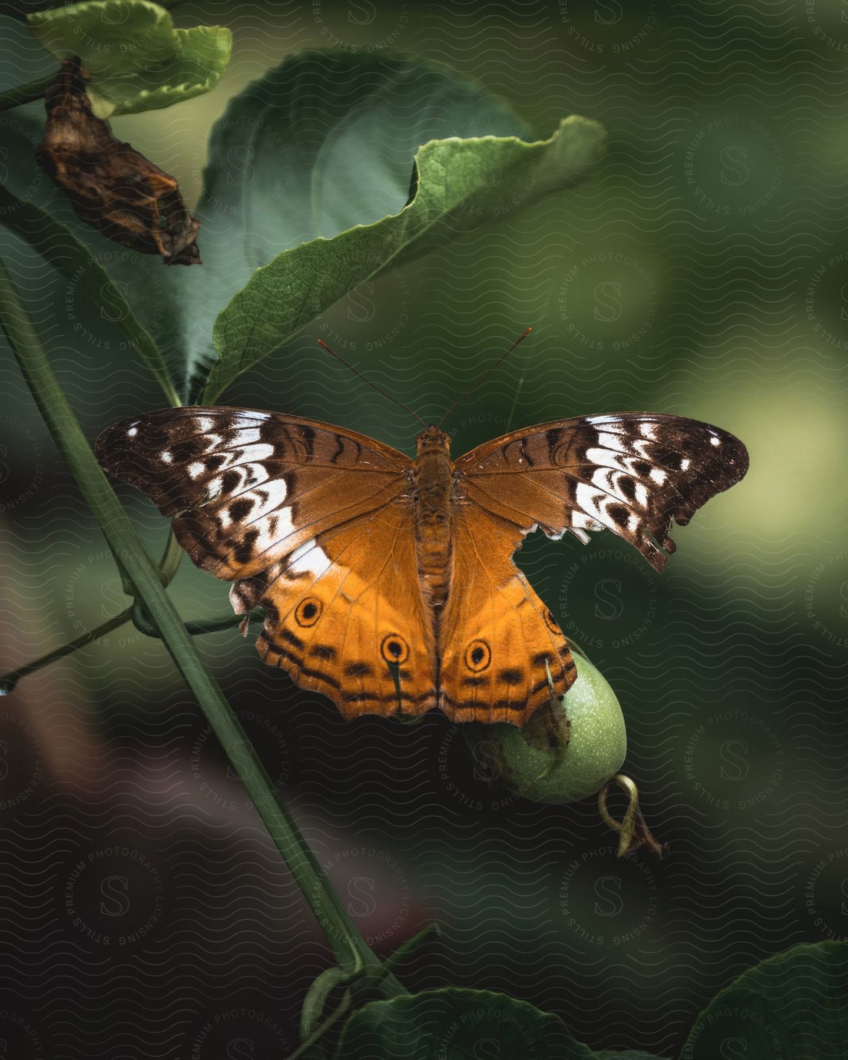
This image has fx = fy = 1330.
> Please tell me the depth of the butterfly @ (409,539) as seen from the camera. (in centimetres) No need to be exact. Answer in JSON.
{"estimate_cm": 16}
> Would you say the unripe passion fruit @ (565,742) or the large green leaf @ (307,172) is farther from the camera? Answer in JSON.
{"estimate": "large green leaf"}
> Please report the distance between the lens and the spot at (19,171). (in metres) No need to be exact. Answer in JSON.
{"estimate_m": 0.16}
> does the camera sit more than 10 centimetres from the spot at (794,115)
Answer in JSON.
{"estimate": true}
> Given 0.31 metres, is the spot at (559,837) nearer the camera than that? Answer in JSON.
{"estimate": true}
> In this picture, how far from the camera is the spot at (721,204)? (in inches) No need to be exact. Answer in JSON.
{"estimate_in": 7}
